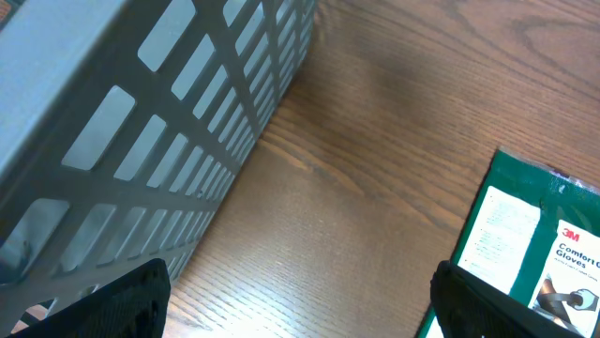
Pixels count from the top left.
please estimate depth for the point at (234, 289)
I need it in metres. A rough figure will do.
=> 0.30 metres
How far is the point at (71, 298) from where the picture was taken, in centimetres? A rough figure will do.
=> 11 centimetres
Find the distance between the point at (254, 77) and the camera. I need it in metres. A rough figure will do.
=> 0.19 metres
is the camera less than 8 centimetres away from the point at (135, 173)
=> No
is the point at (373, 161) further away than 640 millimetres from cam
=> No
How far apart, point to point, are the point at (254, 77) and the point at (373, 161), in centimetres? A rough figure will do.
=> 18 centimetres
